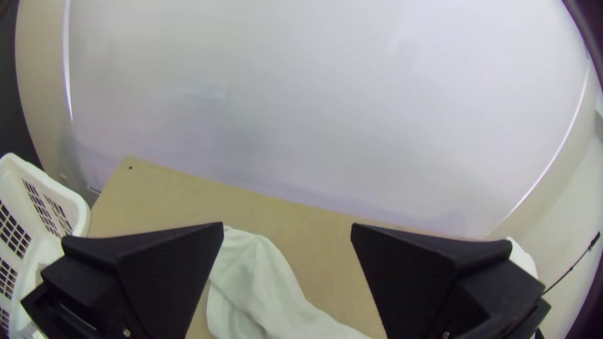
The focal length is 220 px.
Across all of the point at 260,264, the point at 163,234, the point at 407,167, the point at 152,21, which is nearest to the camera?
the point at 163,234

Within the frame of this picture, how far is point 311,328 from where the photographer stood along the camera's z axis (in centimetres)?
20.1

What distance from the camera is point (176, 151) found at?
1.575 feet

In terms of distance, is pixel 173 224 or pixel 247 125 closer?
pixel 173 224

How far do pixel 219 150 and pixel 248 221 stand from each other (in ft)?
0.701

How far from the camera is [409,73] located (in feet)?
1.114

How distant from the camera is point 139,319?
40 mm

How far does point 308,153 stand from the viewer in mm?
478

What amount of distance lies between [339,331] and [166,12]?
1.890 ft

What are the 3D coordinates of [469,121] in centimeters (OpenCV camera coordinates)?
(45.7, -13.0, 38.6)

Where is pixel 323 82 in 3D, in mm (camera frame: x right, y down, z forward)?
(68, -168, 371)

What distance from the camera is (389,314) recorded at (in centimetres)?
6.6

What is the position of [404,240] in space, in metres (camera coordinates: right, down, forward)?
(0.041, 0.023, 0.065)

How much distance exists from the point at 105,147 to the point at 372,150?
730 millimetres

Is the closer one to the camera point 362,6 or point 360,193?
point 362,6

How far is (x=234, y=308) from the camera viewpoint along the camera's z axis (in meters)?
0.219

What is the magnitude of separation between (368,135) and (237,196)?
0.980 ft

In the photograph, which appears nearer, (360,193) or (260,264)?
(260,264)

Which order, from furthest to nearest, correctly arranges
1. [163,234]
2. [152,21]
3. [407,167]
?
[407,167]
[152,21]
[163,234]

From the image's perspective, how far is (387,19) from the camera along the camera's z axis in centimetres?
27.5

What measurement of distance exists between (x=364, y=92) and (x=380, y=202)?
0.333m

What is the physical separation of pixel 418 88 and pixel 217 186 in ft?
1.416

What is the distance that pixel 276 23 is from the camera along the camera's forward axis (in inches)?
11.81
